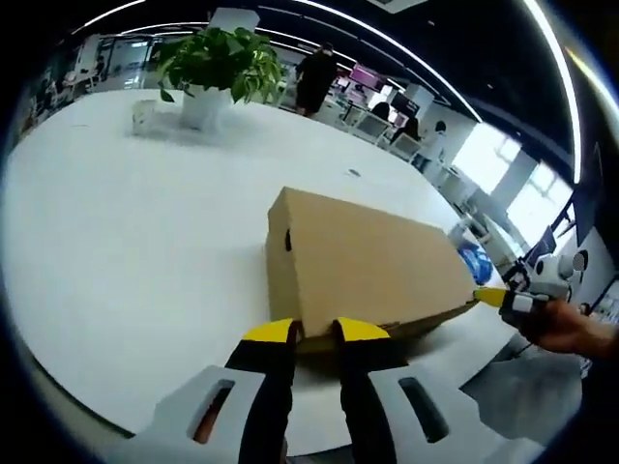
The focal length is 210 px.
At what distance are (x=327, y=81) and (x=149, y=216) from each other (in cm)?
285.7

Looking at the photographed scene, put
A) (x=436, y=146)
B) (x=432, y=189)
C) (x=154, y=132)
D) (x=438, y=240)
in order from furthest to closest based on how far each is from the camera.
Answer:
(x=436, y=146) > (x=432, y=189) > (x=154, y=132) > (x=438, y=240)

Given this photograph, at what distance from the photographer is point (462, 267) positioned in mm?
241

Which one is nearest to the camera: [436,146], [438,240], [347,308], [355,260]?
[347,308]

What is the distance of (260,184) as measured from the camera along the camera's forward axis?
1.195ft

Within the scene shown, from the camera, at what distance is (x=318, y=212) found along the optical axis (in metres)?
0.18

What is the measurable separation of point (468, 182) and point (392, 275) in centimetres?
535.6

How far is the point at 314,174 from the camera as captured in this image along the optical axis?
486 millimetres

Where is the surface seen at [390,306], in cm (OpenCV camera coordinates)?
(5.6, 6.0, 14.3)

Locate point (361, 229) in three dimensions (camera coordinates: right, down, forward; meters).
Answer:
(0.041, 0.000, 0.190)

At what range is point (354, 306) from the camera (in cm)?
13.2

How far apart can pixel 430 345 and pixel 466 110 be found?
689.6 centimetres

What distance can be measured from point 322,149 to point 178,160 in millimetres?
467

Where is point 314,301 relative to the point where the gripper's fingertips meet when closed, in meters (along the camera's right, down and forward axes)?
(0.001, -0.005, 0.000)

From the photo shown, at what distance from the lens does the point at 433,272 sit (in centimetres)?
19.7

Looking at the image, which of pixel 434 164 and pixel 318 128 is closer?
pixel 318 128

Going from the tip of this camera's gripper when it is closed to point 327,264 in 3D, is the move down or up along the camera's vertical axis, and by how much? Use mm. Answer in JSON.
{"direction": "up", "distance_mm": 25}

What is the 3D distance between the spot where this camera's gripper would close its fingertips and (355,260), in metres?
0.06

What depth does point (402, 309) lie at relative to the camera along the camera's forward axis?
0.479 feet

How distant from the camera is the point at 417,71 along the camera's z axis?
387.9cm

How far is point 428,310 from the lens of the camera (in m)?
0.16

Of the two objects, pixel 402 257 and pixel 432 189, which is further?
pixel 432 189

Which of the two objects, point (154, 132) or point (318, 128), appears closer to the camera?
point (154, 132)

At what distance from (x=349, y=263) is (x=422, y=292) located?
3.22 inches

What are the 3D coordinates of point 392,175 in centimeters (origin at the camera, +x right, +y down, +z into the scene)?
(31.1, -22.5, 78.8)

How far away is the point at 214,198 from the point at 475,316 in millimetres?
584

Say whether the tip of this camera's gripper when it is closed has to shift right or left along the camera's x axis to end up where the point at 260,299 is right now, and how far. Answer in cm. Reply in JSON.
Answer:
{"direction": "left", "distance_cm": 5.9}
